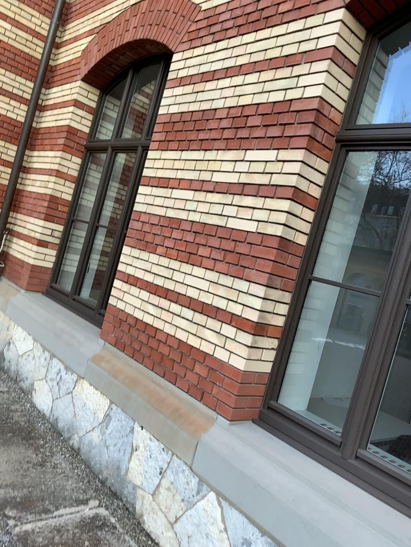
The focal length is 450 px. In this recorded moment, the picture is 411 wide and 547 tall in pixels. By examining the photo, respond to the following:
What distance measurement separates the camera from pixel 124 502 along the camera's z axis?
289 cm

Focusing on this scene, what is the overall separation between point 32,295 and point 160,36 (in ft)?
9.32

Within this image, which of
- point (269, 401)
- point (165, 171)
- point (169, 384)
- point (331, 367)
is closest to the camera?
point (269, 401)

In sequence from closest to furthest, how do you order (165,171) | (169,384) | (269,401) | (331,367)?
1. (269,401)
2. (169,384)
3. (165,171)
4. (331,367)

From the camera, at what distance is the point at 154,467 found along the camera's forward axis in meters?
2.74

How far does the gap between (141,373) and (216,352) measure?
2.30ft

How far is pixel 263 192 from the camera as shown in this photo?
106 inches

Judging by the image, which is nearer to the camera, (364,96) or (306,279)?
(306,279)

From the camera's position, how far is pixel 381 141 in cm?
251

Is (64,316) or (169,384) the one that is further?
(64,316)

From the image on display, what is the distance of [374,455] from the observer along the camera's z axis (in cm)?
217

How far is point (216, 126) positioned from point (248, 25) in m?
0.67

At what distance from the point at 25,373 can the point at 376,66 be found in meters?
3.95

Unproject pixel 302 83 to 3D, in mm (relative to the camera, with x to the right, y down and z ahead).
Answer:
(554, -1054, 2598)

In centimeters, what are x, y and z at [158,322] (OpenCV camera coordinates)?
(-32, 38, 312)

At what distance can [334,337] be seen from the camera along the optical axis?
441 cm

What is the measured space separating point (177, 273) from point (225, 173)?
729 millimetres

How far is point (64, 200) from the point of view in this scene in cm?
495

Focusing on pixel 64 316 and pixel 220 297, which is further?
pixel 64 316

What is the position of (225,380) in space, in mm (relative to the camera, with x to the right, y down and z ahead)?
(113, 643, 2590)

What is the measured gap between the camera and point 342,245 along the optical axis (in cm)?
293

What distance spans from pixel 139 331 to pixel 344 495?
1763 millimetres

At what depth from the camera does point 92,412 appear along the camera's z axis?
3369 millimetres
